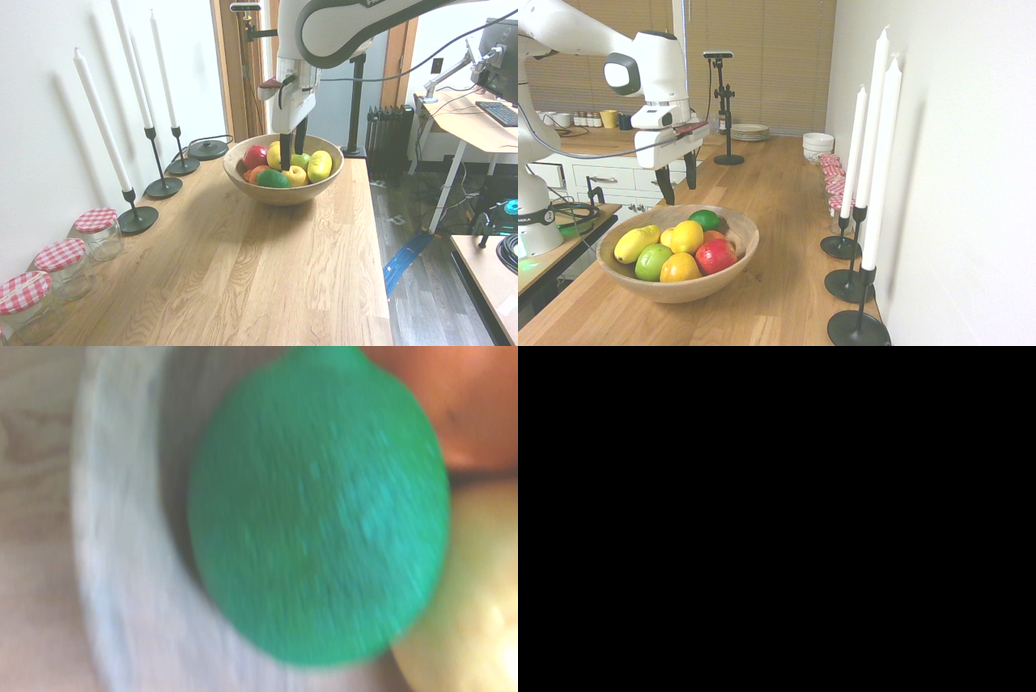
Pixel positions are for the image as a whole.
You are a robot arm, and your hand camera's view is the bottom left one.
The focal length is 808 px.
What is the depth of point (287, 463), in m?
0.20
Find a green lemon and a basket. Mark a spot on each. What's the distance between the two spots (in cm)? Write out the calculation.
Green lemon: pixel (318, 497), depth ≈ 19.2 cm
Basket: pixel (130, 478), depth ≈ 20.3 cm
Difference across the image ≈ 4.6 cm
Depth difference = 20.3 − 19.2 = 1.1 cm
Straight-line distance = √(difference across the image² + depth difference²) = √(4.6² + 1.1²) = 4.7 cm
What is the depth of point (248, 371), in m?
0.24
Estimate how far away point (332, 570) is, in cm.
19.0
